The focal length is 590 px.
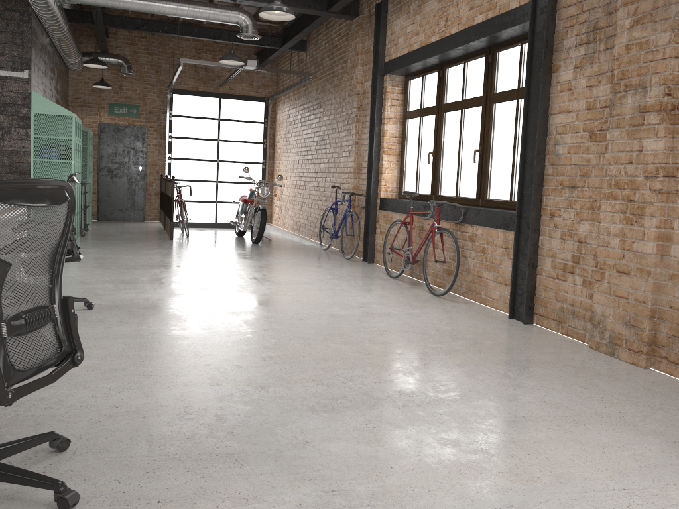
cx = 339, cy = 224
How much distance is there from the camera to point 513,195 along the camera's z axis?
5652 mm

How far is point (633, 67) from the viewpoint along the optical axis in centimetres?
393

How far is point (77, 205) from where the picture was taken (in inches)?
335

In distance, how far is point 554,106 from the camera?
15.5 ft

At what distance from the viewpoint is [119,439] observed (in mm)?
2453

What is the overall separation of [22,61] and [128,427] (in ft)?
21.9

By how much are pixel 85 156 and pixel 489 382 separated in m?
9.81

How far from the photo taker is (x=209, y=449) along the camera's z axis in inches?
94.6

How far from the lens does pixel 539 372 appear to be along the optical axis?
3.64 metres

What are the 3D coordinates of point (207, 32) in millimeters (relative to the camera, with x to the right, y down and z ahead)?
(-2432, -3531, 10797)

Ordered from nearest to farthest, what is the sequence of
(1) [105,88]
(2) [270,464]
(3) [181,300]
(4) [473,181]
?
1. (2) [270,464]
2. (3) [181,300]
3. (4) [473,181]
4. (1) [105,88]

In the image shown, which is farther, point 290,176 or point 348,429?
point 290,176

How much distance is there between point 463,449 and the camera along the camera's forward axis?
2.52 m

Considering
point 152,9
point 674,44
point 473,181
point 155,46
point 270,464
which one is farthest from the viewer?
point 155,46

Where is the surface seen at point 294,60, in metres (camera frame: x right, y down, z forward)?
(-0.93, -3.42, 12.25)

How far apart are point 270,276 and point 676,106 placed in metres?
4.34

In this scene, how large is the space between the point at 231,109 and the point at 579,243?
410 inches

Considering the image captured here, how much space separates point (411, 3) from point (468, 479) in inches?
243

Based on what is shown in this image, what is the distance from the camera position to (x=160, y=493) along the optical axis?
2.06m

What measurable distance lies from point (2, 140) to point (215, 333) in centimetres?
525

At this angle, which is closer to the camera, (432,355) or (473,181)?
(432,355)

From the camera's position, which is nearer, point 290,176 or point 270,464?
point 270,464

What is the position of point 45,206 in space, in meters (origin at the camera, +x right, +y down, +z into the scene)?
(-0.93, -0.06, 1.86)
